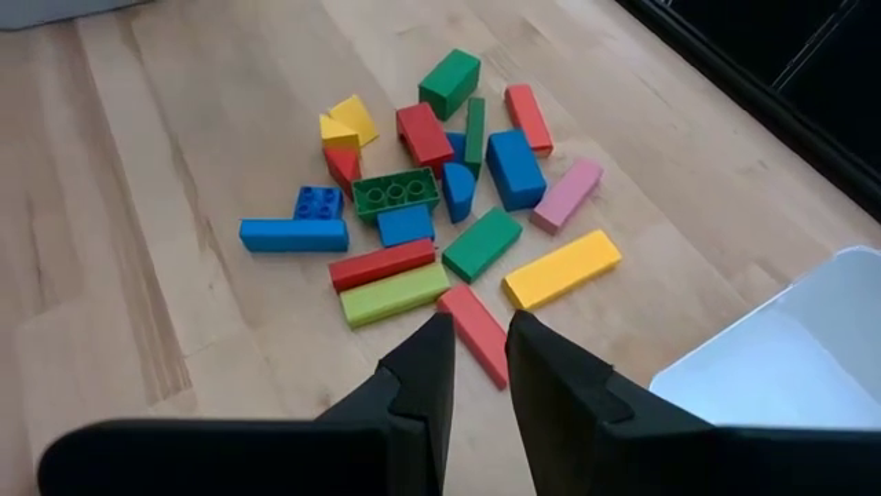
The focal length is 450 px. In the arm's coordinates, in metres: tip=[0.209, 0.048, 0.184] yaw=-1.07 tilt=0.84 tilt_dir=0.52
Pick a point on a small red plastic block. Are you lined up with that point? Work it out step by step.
Small red plastic block: at (478, 329)
Going straight down, the gripper lands at: (465, 421)
Gap right in the image ≈ 0.009 m
Gap up in the image ≈ 0.058 m
Image right, in the arm's axes = (cos(yaw), sin(yaw)) = (cos(-1.07), sin(-1.07)) = (0.480, -0.877)
Image up, in the arm's axes = (-sin(yaw), cos(yaw)) = (0.877, 0.480)
Move = gap right * image right + gap up * image up = 0.009 * (0.480, -0.877) + 0.058 * (0.877, 0.480) = (0.055, 0.020) m
Goal = tip + move = (0.209, 0.048) + (0.055, 0.020) = (0.264, 0.068) m
Length of the move = sqrt(0.055^2 + 0.020^2) = 0.059 m
Lined up (within 0.02 m)? 0.059 >= 0.02, so no
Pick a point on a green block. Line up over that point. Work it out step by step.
Green block: at (485, 241)
Going straight down, the gripper lands at: (465, 421)
Gap right in the image ≈ 0.017 m
Gap up in the image ≈ 0.127 m
Image right, in the arm's axes = (cos(yaw), sin(yaw)) = (cos(-1.07), sin(-1.07)) = (0.480, -0.877)
Image up, in the arm's axes = (-sin(yaw), cos(yaw)) = (0.877, 0.480)
Move = gap right * image right + gap up * image up = 0.017 * (0.480, -0.877) + 0.127 * (0.877, 0.480) = (0.120, 0.046) m
Goal = tip + move = (0.209, 0.048) + (0.120, 0.046) = (0.329, 0.094) m
Length of the move = sqrt(0.120^2 + 0.046^2) = 0.129 m
Lined up before the move (within 0.02 m)? 0.129 >= 0.02, so no
